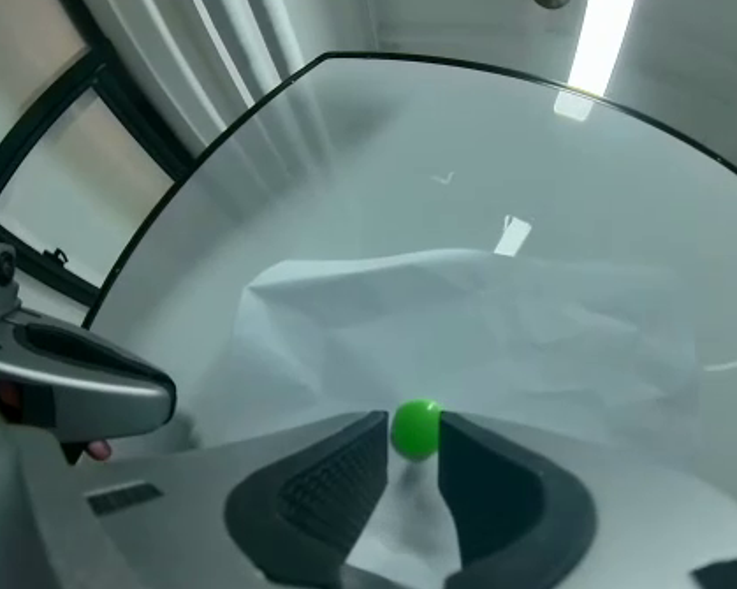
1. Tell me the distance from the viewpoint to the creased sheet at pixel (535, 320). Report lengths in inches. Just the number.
5.4
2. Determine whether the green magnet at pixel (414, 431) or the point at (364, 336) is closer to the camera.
green magnet at pixel (414, 431)
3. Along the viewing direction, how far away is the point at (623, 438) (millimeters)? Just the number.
98
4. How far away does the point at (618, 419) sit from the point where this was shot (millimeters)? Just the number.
102
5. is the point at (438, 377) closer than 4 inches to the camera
No.
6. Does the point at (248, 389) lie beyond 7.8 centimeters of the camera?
Yes.
